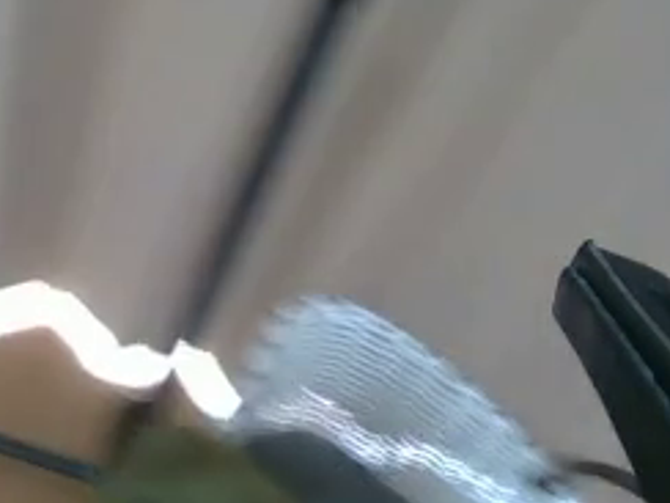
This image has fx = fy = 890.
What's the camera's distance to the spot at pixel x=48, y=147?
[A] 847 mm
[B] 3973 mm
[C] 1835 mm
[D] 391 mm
[A] 847 mm
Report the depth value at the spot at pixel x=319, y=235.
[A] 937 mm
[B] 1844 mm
[A] 937 mm
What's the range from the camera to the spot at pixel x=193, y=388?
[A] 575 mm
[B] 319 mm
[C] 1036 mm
[C] 1036 mm
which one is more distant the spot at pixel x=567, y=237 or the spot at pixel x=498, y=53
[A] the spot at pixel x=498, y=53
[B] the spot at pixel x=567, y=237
[B] the spot at pixel x=567, y=237
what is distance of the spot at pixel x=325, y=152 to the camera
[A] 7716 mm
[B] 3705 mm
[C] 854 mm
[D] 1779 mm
[C] 854 mm
